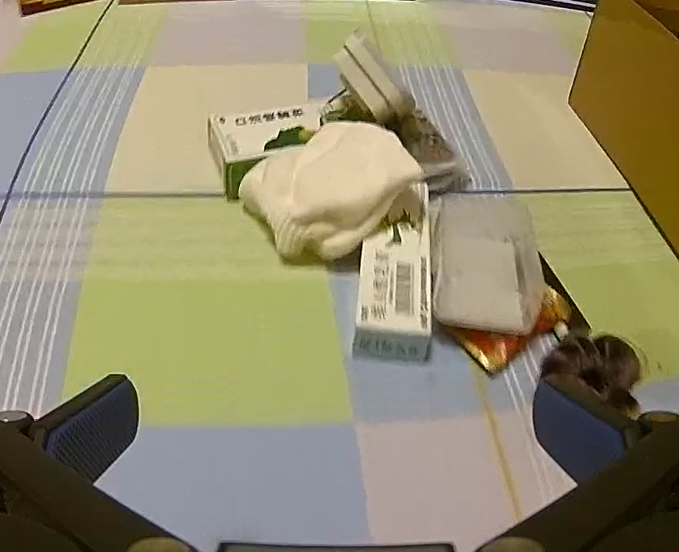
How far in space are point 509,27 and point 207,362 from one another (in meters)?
0.51

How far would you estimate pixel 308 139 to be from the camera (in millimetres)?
390

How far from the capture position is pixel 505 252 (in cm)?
36.4

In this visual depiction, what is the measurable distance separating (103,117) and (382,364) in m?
0.30

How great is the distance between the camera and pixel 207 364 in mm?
306

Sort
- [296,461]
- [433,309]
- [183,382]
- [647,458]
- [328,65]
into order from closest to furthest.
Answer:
[647,458] < [296,461] < [183,382] < [433,309] < [328,65]

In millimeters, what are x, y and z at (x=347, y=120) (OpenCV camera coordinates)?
(5, -107, 408)

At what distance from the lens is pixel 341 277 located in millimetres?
355

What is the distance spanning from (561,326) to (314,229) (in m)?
0.15

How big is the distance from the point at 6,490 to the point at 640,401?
12.63 inches

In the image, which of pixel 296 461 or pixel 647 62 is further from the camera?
pixel 647 62

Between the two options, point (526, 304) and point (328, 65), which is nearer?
point (526, 304)

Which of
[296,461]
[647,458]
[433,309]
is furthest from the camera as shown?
[433,309]

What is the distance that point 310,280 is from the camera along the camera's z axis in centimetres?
35.0

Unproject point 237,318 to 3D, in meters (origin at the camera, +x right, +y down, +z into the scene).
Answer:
(-0.056, 0.024, 0.327)

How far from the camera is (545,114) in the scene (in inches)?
19.63

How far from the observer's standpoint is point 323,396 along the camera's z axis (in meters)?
0.30

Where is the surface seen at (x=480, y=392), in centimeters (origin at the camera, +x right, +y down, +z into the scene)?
(7.3, 6.1, 30.7)

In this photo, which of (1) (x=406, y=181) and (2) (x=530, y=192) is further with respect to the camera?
(2) (x=530, y=192)

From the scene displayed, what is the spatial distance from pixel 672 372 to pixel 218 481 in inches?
10.35

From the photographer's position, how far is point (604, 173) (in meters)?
0.45

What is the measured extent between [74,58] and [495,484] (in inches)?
19.30

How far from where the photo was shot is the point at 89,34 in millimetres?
526
